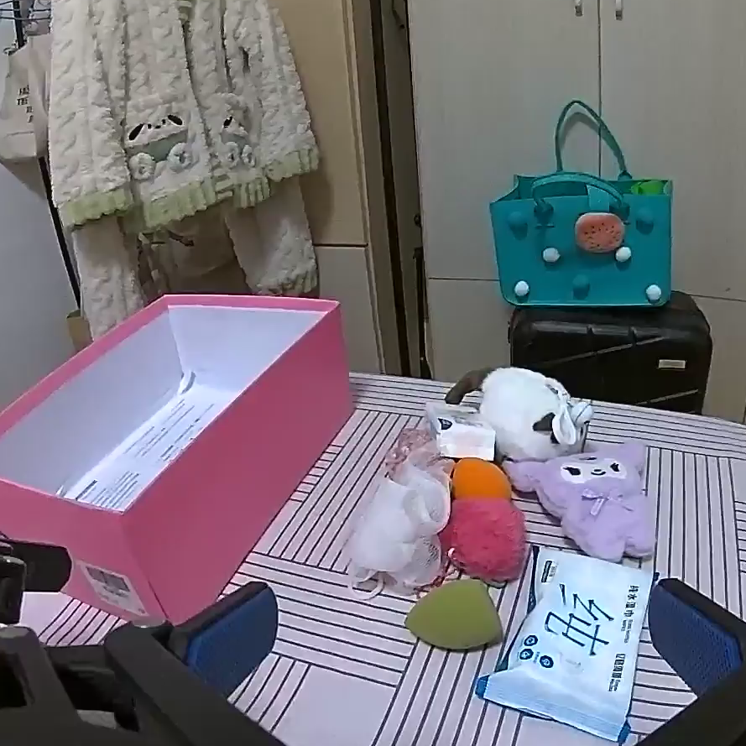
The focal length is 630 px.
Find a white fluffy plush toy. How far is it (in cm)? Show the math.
Position in the image: (533, 417)
Opposite edges: (497, 447), (542, 375)
Span in the image = √((542 − 497)² + (447 − 375)²) = 85 px
Physical span ≈ 6.7 cm
Depth = focal length × physical span / span in the image = 630 × 6.7 / 85 = 49.7 cm
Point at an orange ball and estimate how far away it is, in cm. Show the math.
Position in the image: (472, 477)
Opposite edges: (451, 478), (508, 479)
Span in the image = √((508 − 451)² + (479 − 478)²) = 57 px
Physical span ≈ 3.9 cm
Depth = focal length × physical span / span in the image = 630 × 3.9 / 57 = 43.1 cm
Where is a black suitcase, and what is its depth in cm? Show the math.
Position in the image: (630, 357)
Opposite edges: (510, 328), (711, 355)
Span in the image = √((711 − 510)² + (355 − 328)²) = 203 px
Physical span ≈ 35.2 cm
Depth = focal length × physical span / span in the image = 630 × 35.2 / 203 = 109.2 cm
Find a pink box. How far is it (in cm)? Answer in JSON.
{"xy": [113, 470], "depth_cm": 50.1}
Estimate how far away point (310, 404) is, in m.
0.491
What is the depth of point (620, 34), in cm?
90.8
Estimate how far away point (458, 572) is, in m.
0.411
